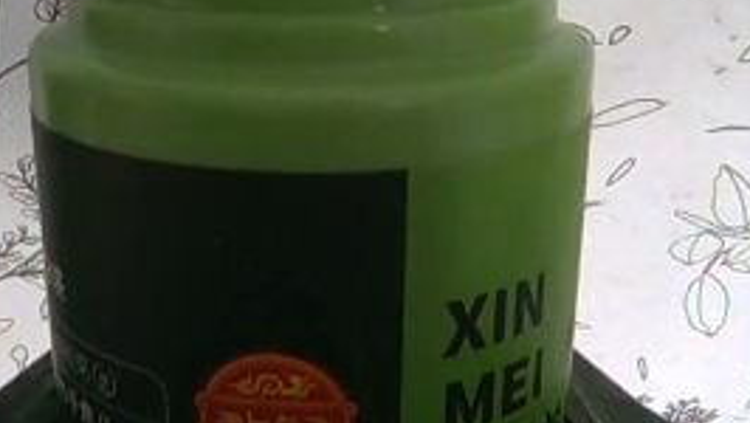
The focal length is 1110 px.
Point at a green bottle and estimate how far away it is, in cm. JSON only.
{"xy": [311, 88], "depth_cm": 7.6}
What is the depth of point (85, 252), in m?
0.087
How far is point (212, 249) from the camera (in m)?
0.081
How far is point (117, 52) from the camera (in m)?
0.083
